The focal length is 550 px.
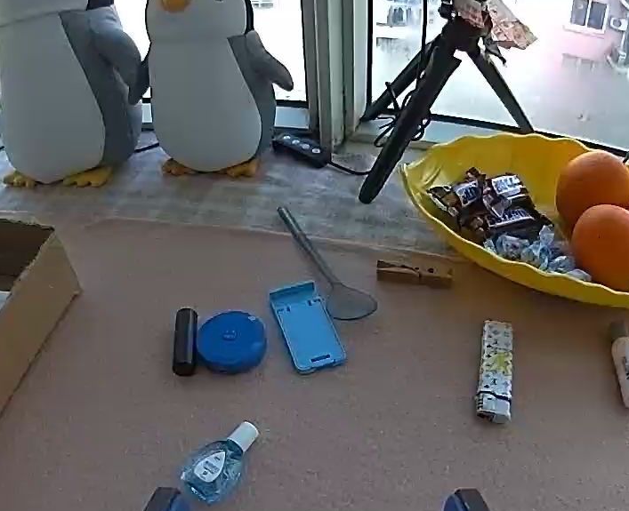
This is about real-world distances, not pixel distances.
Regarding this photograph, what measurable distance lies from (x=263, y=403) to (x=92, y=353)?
145mm

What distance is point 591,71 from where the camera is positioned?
20.52 inches

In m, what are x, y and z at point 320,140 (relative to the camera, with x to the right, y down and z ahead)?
(0.007, -0.129, 0.607)

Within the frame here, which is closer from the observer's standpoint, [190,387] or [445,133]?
[190,387]

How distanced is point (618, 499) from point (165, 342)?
13.33 inches

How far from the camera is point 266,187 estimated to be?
0.549m

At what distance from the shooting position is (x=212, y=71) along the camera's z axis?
1.634ft

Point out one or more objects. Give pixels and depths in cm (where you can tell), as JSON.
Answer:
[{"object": "wooden clothespin", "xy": [415, 272], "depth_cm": 42.8}, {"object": "blue round case", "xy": [230, 341], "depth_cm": 37.9}, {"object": "metal spoon", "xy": [326, 270], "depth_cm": 43.9}, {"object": "small blue bottle", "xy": [220, 466], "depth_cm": 30.2}, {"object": "blue phone stand", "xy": [306, 328], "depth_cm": 39.8}, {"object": "ring light tripod", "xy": [414, 114]}]

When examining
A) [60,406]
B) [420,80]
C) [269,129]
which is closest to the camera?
[60,406]

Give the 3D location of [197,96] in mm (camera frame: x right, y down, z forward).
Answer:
(-111, -157, 512)

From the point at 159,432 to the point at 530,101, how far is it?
1.642 ft

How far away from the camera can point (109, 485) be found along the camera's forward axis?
310 millimetres

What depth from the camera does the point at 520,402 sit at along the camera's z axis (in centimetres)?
34.5

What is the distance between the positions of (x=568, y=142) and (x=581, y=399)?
0.913 ft

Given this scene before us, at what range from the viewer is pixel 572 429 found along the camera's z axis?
0.326 metres

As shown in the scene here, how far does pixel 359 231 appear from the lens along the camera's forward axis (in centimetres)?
49.0

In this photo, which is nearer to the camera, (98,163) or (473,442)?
(473,442)

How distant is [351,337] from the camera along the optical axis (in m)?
0.395
